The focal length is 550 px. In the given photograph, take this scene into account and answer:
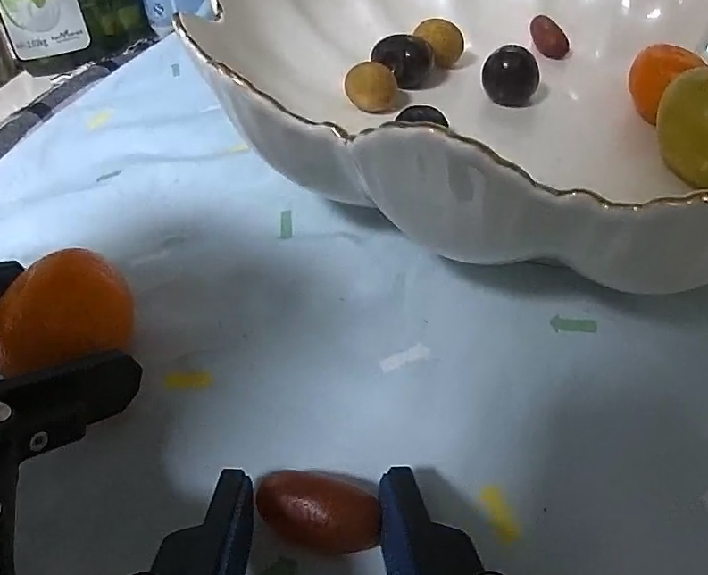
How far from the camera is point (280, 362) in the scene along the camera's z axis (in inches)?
5.95

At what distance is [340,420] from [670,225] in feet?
0.30

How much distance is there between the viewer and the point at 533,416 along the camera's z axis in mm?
134

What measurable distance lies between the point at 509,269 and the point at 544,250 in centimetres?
4.4

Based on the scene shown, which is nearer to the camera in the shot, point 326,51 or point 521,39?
point 326,51

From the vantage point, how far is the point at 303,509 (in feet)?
0.37

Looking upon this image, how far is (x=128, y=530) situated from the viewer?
0.387ft

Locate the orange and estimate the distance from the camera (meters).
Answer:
[62,311], 0.131 meters

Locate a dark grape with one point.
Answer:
(421, 114)

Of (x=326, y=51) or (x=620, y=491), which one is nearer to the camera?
(x=620, y=491)

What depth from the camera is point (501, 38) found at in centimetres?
28.1

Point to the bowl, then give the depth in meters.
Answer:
(576, 221), 0.107 meters

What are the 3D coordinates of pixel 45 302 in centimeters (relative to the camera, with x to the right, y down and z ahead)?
(-8.2, 0.3, 13.1)

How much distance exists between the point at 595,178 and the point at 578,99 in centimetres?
6.9

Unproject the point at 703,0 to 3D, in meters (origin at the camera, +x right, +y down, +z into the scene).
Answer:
(0.193, -0.161, 0.227)

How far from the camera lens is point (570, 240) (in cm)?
11.6

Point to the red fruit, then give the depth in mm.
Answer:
(321, 522), 110 mm

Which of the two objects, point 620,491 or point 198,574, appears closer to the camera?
point 198,574

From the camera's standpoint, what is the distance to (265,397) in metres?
0.14

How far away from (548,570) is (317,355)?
8.4cm

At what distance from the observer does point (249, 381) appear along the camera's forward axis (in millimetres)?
148
